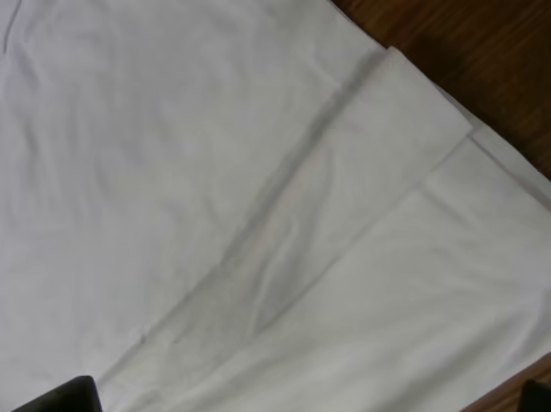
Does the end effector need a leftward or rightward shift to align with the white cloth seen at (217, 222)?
left

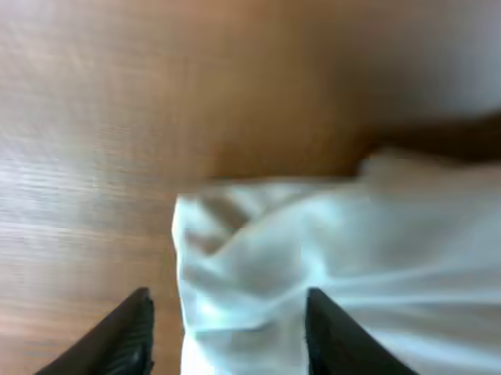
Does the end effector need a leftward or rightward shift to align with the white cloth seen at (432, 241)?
right

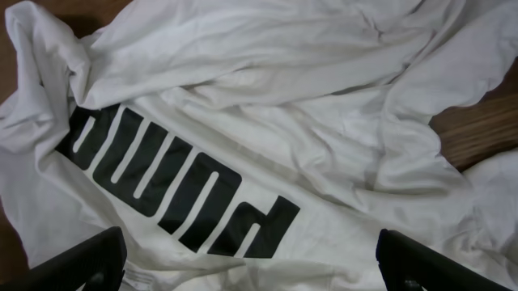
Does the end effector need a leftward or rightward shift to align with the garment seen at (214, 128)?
left

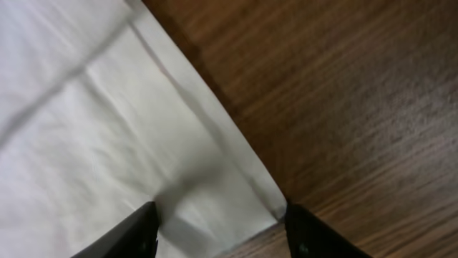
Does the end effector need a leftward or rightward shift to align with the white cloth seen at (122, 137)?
left

